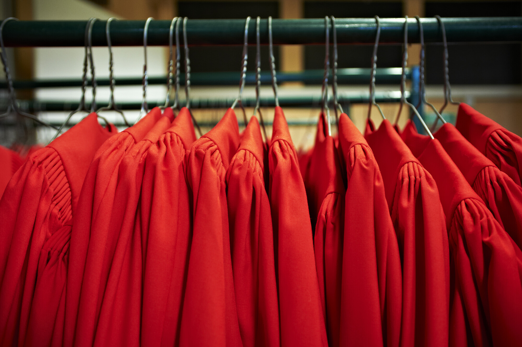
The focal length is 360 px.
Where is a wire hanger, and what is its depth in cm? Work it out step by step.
Pixel: (259, 75)
Edge pixels: (257, 17), (265, 139)
Apparent size = √((265 − 257)² + (139 − 17)²) = 122 px
Real size ≈ 18.2 cm
Distance = focal length × real size / apparent size = 360 × 18.2 / 122 = 53.7 cm
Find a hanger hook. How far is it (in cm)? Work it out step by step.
Pixel: (403, 84)
Edge pixels: (404, 16), (431, 139)
Apparent size = √((431 − 404)² + (139 − 16)²) = 126 px
Real size ≈ 18.9 cm
Distance = focal length × real size / apparent size = 360 × 18.9 / 126 = 54.0 cm
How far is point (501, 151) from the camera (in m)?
0.45
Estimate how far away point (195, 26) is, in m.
0.51
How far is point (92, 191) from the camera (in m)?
0.41
